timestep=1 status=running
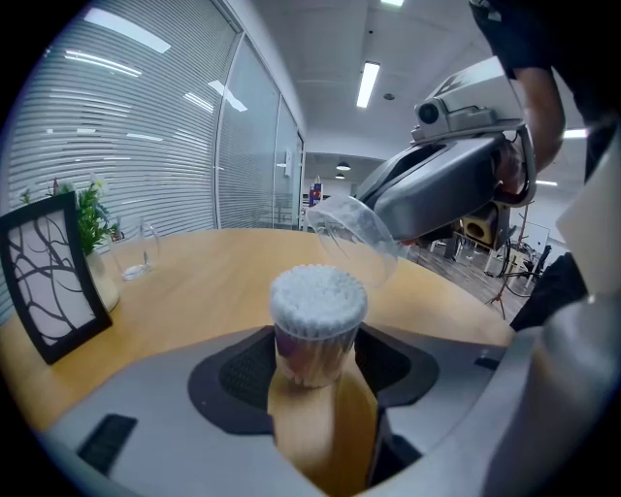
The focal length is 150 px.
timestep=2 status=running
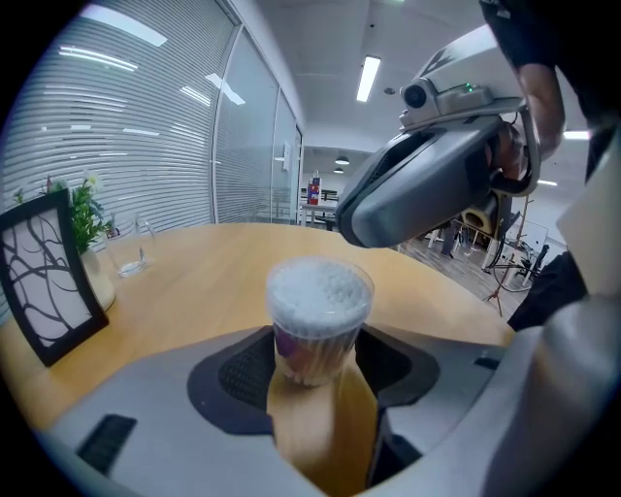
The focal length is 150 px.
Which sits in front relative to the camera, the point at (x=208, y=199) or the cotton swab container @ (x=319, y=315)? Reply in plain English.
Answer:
Checking the point at (x=208, y=199) against the cotton swab container @ (x=319, y=315), the one with less depth is the cotton swab container @ (x=319, y=315).
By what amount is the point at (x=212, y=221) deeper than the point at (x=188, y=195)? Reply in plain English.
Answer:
The offset in depth of the point at (x=212, y=221) relative to the point at (x=188, y=195) is 24 cm.
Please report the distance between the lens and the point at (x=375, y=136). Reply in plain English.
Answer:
The z-distance from the camera to the point at (x=375, y=136) is 294 cm.
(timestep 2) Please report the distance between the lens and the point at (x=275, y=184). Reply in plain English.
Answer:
From where the picture was taken, the point at (x=275, y=184) is about 203 cm away.
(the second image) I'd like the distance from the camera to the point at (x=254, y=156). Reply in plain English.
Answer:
The camera is separated from the point at (x=254, y=156) by 133 cm.
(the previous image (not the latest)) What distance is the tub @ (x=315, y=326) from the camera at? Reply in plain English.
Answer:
The distance between the lens and the tub @ (x=315, y=326) is 6 cm.
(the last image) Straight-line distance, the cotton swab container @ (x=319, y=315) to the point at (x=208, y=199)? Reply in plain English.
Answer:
The vector from the cotton swab container @ (x=319, y=315) to the point at (x=208, y=199) has a length of 113 cm.
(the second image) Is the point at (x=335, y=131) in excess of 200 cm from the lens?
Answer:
yes
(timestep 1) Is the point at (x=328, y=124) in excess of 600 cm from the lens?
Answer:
no
